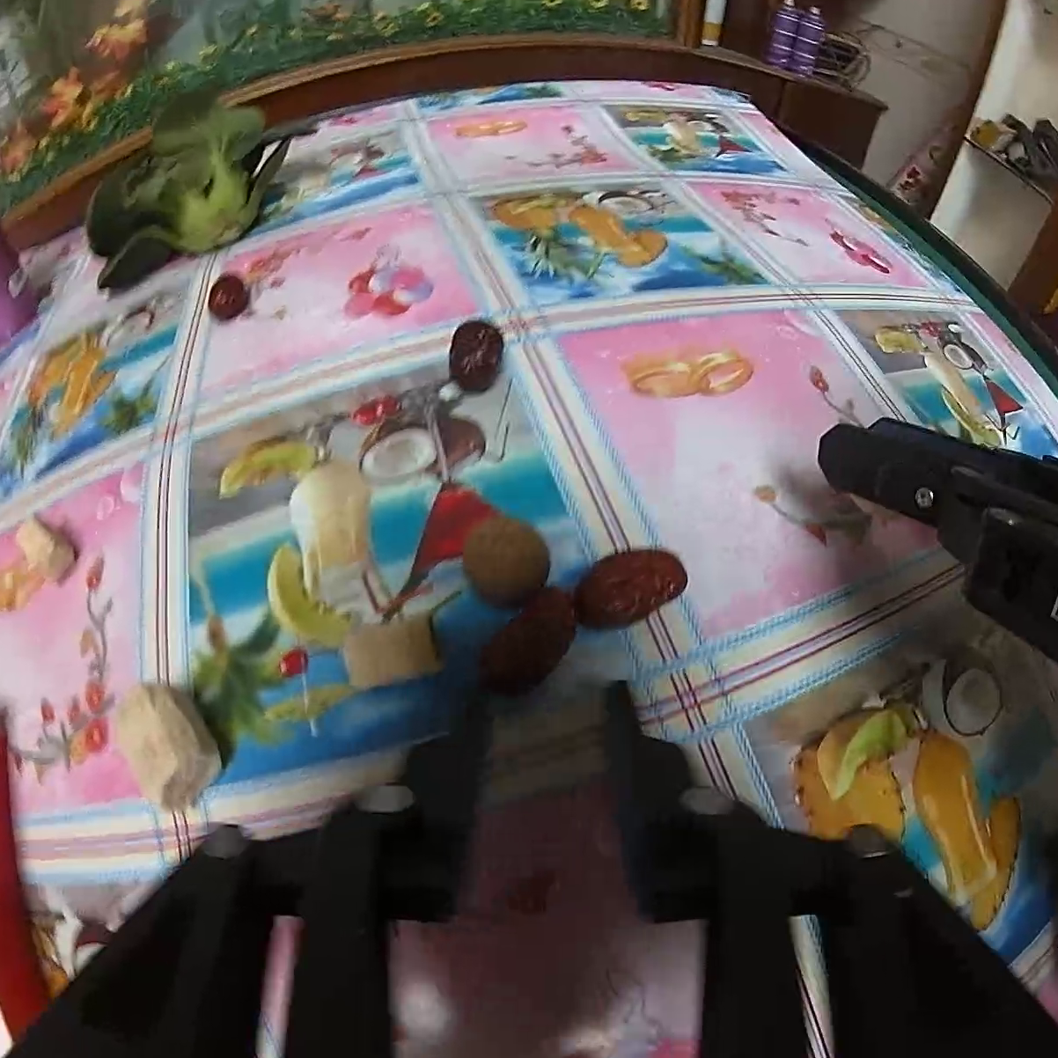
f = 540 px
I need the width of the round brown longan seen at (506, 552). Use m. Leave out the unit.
0.022
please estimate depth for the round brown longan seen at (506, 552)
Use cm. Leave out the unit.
13.5
